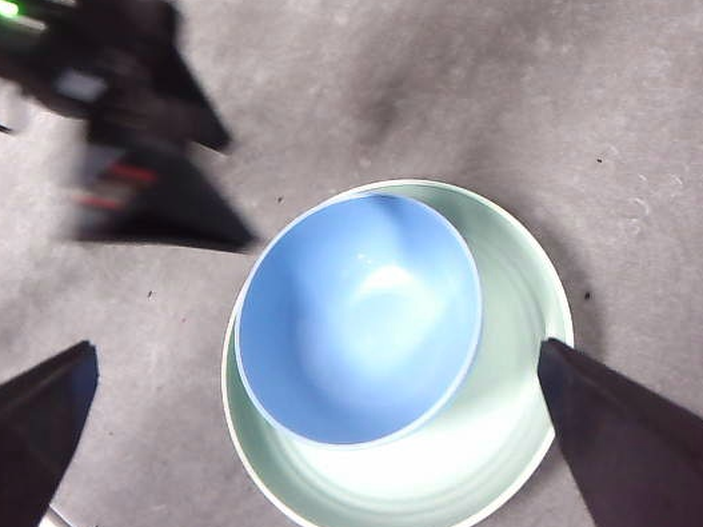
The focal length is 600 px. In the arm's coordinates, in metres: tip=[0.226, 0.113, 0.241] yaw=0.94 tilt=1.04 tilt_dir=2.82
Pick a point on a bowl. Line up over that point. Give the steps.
Bowl: at (354, 315)
Where the gripper would land: (532, 510)
Gap right in the image ≈ -0.082 m
Gap up in the image ≈ 0.110 m
Image right, in the arm's axes = (cos(yaw), sin(yaw)) = (cos(0.94), sin(0.94)) = (0.590, 0.808)
Image up, in the arm's axes = (-sin(yaw), cos(yaw)) = (-0.808, 0.590)
Move = gap right × image right + gap up × image up = -0.082 × (0.590, 0.808) + 0.110 × (-0.808, 0.590) = (-0.137, -0.001) m
New position = tip + move = (0.226, 0.113) + (-0.137, -0.001) = (0.089, 0.112) m
Length of the move = √((-0.137)² + (-0.001)²) = 0.137 m
Already lined up (within 0.02 m)? 0.137 ≥ 0.02, so no
